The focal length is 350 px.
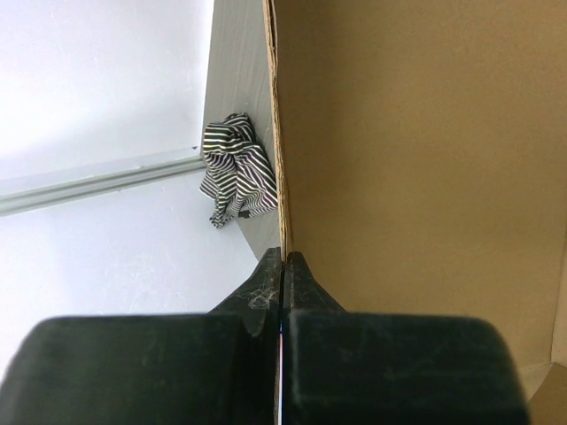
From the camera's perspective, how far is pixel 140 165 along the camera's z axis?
2.641 ft

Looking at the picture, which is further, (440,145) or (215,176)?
(215,176)

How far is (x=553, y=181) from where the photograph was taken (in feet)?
0.706

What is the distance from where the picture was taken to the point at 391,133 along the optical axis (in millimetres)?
190

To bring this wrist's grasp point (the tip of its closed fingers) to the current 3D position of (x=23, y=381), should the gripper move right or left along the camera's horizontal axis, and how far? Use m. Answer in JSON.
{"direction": "left", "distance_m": 0.021}

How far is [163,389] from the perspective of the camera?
30 mm

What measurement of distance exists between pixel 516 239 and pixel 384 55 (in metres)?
0.146

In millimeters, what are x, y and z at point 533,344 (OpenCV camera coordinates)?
(182, 95, 250)

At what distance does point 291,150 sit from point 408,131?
0.224 feet

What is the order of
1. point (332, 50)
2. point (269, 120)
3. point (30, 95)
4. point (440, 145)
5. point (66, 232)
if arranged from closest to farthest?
point (332, 50), point (440, 145), point (269, 120), point (30, 95), point (66, 232)

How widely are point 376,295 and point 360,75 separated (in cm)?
12.4

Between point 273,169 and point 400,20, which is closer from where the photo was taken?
point 400,20

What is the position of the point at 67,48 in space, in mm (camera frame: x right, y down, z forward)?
(-342, -263, 543)

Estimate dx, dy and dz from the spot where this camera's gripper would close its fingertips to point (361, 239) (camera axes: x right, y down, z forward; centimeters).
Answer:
(4.6, -0.3, 4.7)

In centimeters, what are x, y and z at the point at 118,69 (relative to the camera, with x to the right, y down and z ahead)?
(-29.3, -25.6, 60.7)

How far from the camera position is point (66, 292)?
25.12 inches

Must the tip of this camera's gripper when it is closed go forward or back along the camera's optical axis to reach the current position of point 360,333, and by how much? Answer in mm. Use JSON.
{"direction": "back", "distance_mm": 116}

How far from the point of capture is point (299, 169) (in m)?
0.179

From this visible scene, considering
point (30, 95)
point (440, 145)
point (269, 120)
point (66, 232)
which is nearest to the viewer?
point (440, 145)

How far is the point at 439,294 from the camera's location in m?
0.218

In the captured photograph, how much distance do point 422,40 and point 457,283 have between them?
147 millimetres

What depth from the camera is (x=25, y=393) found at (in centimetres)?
3.0

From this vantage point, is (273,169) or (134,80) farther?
(134,80)

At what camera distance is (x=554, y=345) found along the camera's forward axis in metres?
0.247

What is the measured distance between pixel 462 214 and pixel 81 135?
2.326ft

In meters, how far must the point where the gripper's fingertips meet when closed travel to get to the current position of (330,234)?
0.050

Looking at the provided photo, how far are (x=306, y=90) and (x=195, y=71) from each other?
583 millimetres
